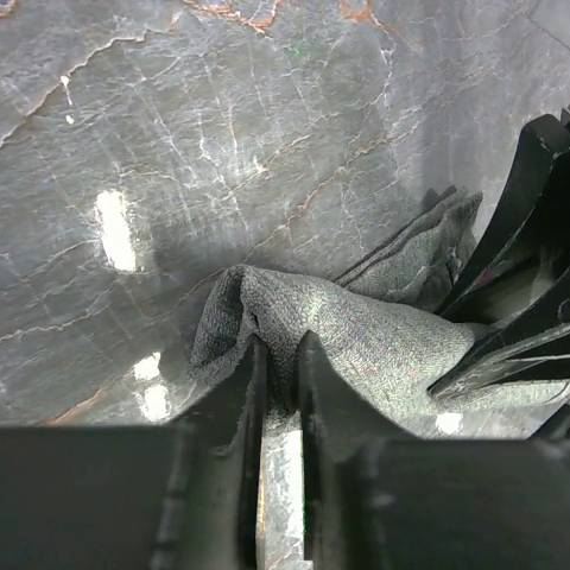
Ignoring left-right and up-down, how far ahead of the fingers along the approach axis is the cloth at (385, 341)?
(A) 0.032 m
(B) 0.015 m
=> B
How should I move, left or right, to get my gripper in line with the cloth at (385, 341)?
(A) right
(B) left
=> A
